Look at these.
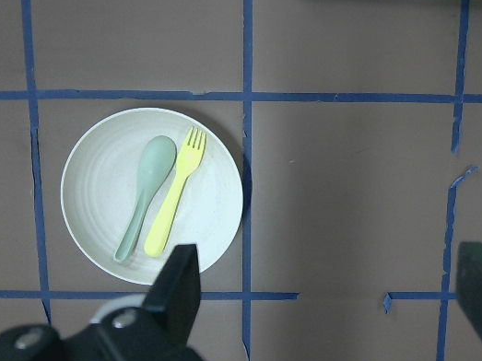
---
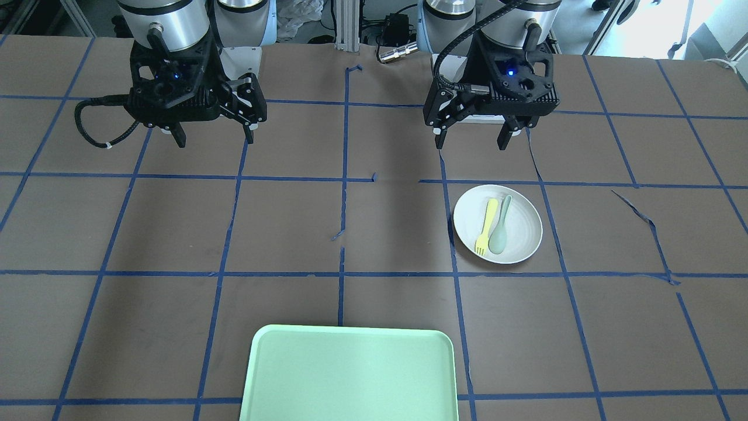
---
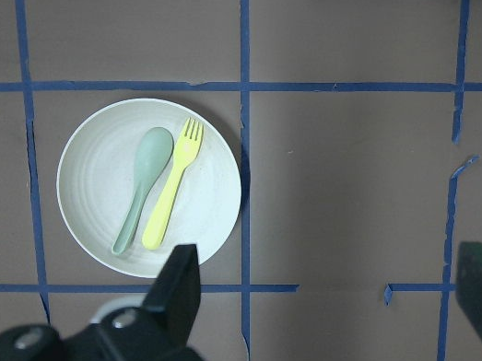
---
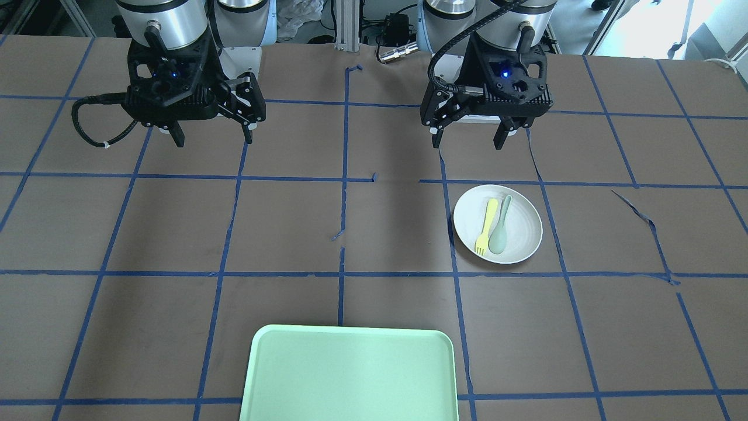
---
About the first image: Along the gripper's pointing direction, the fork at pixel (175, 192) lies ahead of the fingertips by 12.3 inches.
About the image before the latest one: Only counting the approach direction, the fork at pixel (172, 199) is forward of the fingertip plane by 12.1 inches.
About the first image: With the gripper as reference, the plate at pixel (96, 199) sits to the left.
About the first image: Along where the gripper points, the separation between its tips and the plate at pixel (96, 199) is 12.5 inches.
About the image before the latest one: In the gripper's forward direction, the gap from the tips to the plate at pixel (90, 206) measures 12.3 inches.
